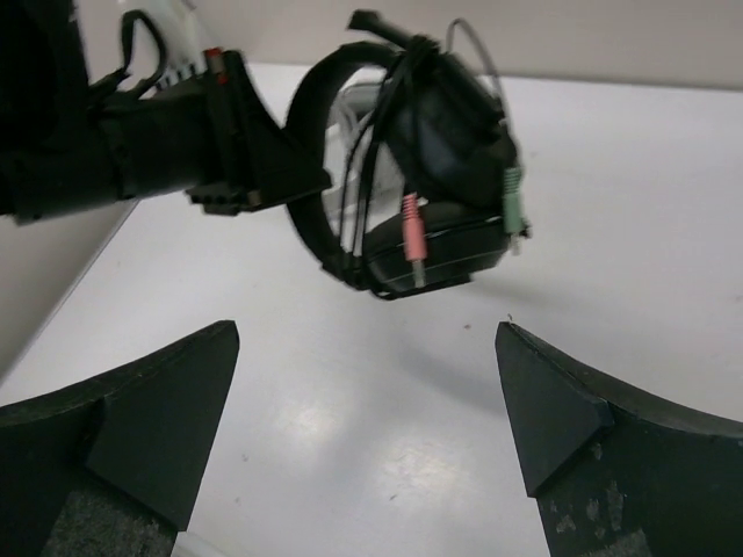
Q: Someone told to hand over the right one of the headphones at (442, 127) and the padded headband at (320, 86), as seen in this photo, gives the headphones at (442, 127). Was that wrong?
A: No
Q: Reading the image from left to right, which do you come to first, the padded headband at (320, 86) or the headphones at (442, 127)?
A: The padded headband
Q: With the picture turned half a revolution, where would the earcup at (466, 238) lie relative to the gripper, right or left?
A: Left
